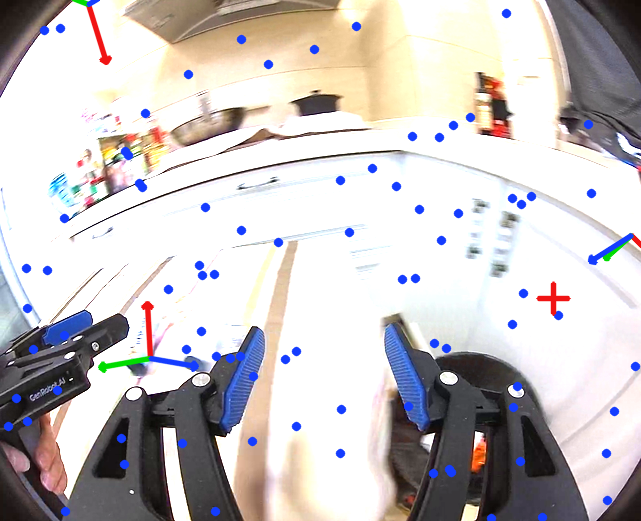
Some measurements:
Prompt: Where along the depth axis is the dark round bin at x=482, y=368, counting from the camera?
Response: 14.1 inches.

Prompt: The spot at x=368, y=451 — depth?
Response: 5.5 inches.

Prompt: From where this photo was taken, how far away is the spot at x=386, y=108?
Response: 33.9 inches.

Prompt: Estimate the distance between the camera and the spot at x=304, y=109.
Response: 30.3 inches.

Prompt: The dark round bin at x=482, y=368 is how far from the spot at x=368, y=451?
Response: 13.5 inches.

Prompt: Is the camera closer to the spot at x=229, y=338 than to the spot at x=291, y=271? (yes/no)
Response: Yes.

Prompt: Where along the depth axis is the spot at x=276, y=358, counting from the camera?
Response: 8.6 inches.

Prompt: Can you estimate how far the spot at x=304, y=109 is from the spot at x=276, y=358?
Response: 34.4 inches.

